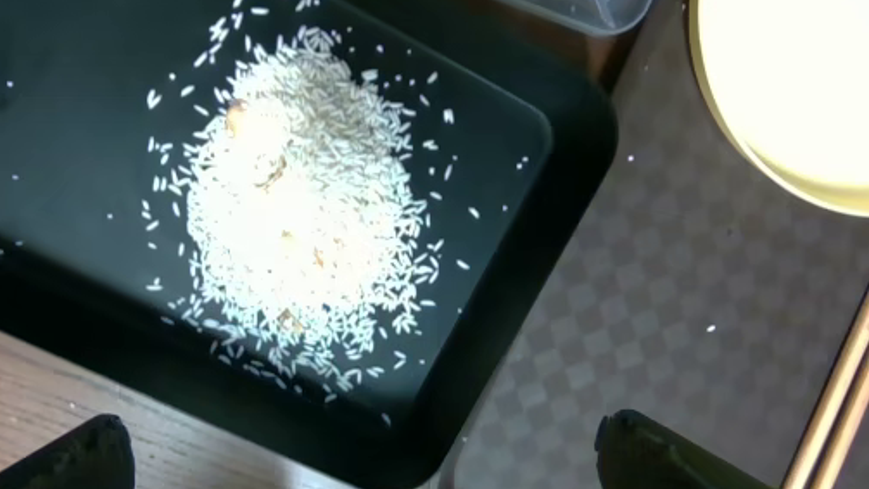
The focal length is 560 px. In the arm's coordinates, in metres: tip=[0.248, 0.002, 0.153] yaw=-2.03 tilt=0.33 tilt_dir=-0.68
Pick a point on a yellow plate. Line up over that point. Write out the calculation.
Yellow plate: pixel (800, 42)
Going straight down, the gripper lands at: (332, 273)
Offset right in the picture ≈ 0.208 m
Offset up in the picture ≈ 0.106 m
Picture right, in the arm's axes = (cos(yaw), sin(yaw)) = (cos(-2.03), sin(-2.03)) = (-0.443, -0.896)
Picture up, in the arm's axes = (-sin(yaw), cos(yaw)) = (0.896, -0.443)
Move = offset right * picture right + offset up * picture up = 0.208 * (-0.443, -0.896) + 0.106 * (0.896, -0.443) = (0.003, -0.233) m
New position = tip + move = (0.248, 0.002) + (0.003, -0.233) = (0.251, -0.231) m
Distance to move = sqrt(0.003^2 + (-0.233)^2) = 0.233 m
Lined up to begin with (within 0.02 m)? 0.233 >= 0.02, so no
